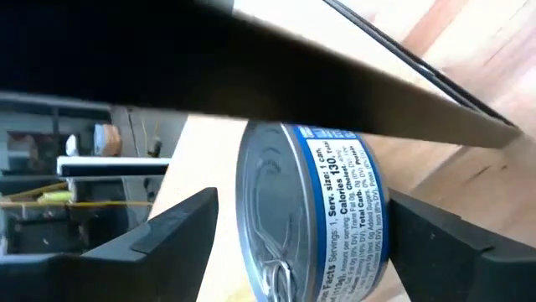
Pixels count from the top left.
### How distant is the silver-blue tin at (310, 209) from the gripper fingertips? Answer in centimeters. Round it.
Something like 2 centimeters.

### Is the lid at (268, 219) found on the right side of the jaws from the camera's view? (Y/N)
N

